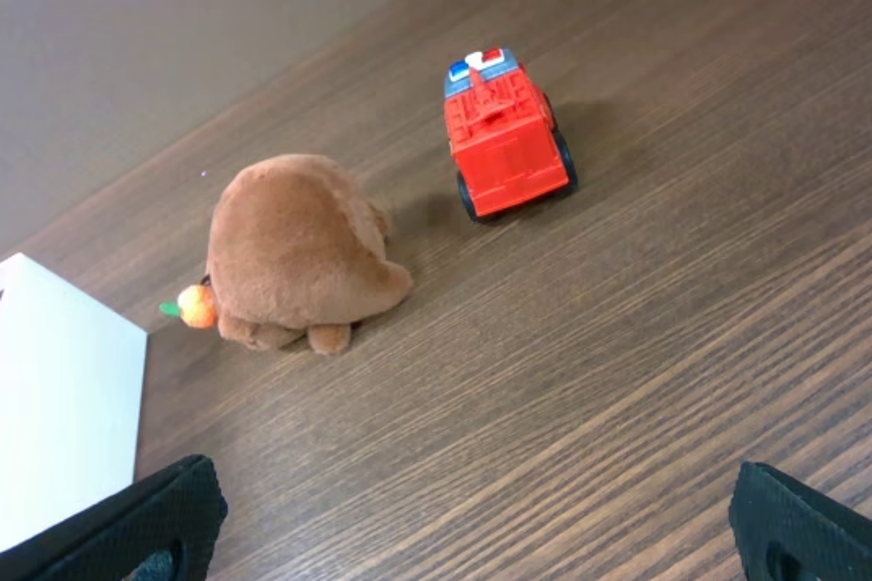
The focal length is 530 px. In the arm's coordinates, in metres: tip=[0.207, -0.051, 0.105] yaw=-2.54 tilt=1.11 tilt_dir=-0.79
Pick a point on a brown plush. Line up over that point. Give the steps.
Brown plush: pixel (305, 275)
Where the gripper would land: below the picture
Offset right in the picture ≈ -0.113 m
Offset up in the picture ≈ 0.129 m
Picture right, in the arm's axes = (cos(yaw), sin(yaw)) = (cos(-2.54), sin(-2.54)) = (-0.824, -0.566)
Picture up, in the arm's axes = (-sin(yaw), cos(yaw)) = (0.566, -0.824)
Move = offset right · picture right + offset up · picture up = -0.113 · (-0.824, -0.566) + 0.129 · (0.566, -0.824) = (0.166, -0.042) m
Target = tip + move = (0.207, -0.051) + (0.166, -0.042) = (0.373, -0.093) m
Length of the move = √(0.166² + (-0.042)²) = 0.171 m
Already lined up (within 0.02 m)? 0.171 ≥ 0.02, so no
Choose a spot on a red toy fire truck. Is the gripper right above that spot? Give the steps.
Red toy fire truck: pixel (510, 152)
Where the gripper would land: below the picture
Offset right in the picture ≈ -0.008 m
Offset up in the picture ≈ 0.176 m
Picture right, in the arm's axes = (cos(yaw), sin(yaw)) = (cos(-2.54), sin(-2.54)) = (-0.824, -0.566)
Picture up, in the arm's axes = (-sin(yaw), cos(yaw)) = (0.566, -0.824)
Move = offset right · picture right + offset up · picture up = -0.008 · (-0.824, -0.566) + 0.176 · (0.566, -0.824) = (0.106, -0.140) m
Target = tip + move = (0.207, -0.051) + (0.106, -0.140) = (0.313, -0.191) m
Length of the move = √(0.106² + (-0.140)²) = 0.176 m
Lined up (within 0.02 m)? 0.176 ≥ 0.02, so no
